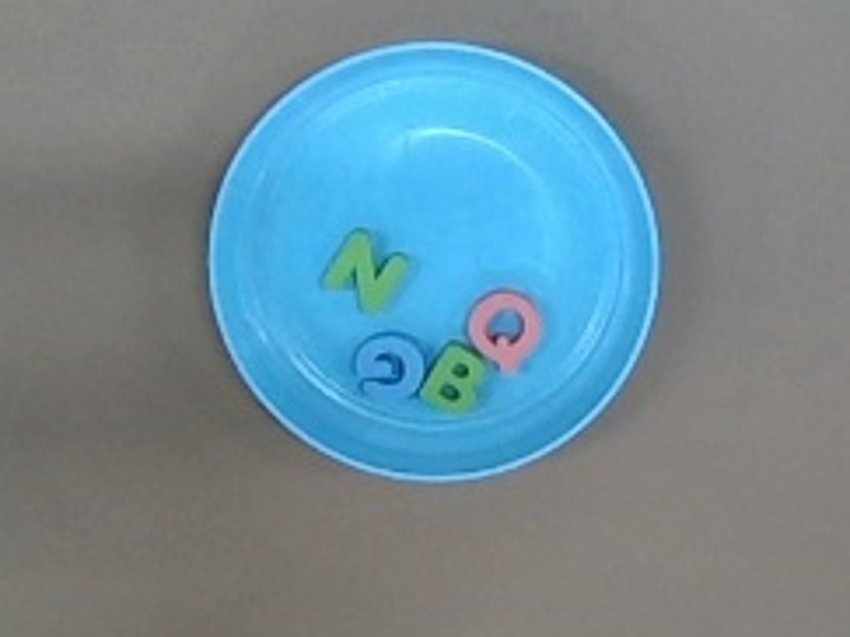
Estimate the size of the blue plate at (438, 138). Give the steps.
Actual size: about 19.9 cm
Opposite edges: (208, 262), (659, 262)
Size in the image = 659 - 208 = 451 px
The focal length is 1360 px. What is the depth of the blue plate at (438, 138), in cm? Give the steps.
Depth = focal length * actual size / size in the image = 1360 * 19.9 / 451 = 60.0 cm
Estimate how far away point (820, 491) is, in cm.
64.5
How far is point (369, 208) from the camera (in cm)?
61.2
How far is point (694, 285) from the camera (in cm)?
62.3
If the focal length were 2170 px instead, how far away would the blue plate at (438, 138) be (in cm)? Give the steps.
Depth = focal length * actual size / size in the image = 2170 * 19.9 / 451 = 95.7 cm
